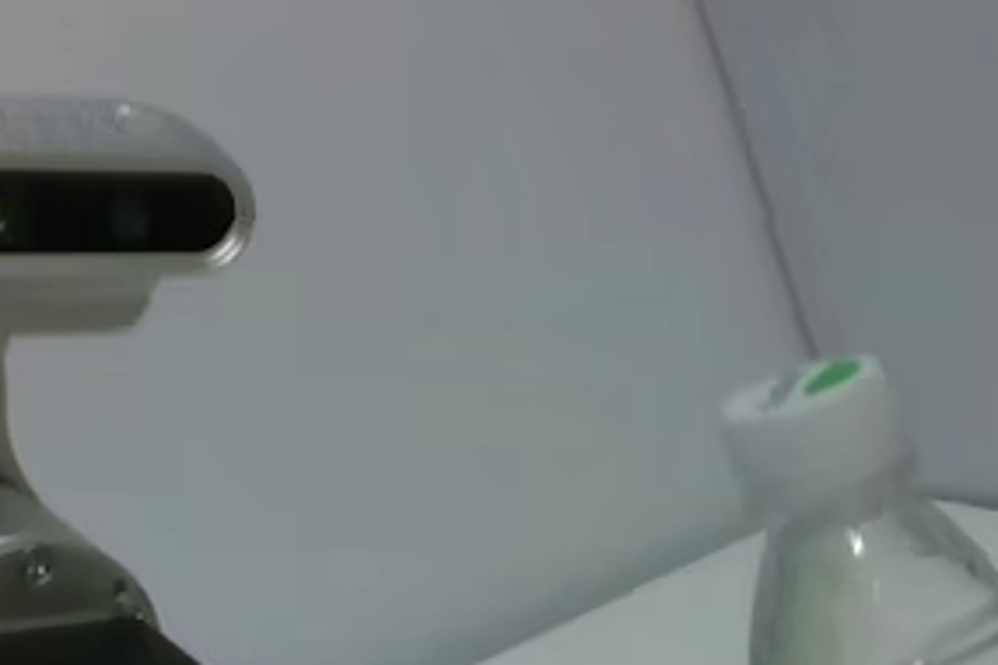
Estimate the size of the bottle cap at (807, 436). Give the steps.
Real size ≈ 3.0 cm
Edge pixels: (733, 462), (895, 406)
Size in the image = √((895 − 733)² + (462 − 406)²) = 171 px
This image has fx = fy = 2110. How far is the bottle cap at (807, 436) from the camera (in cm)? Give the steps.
Depth = focal length × real size / size in the image = 2110 × 3.0 / 171 = 37.0 cm
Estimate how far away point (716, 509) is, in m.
0.94
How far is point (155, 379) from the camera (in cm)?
84.7
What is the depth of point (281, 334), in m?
0.86
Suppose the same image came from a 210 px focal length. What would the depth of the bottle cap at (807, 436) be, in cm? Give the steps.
Depth = focal length × real size / size in the image = 210 × 3.0 / 171 = 3.7 cm
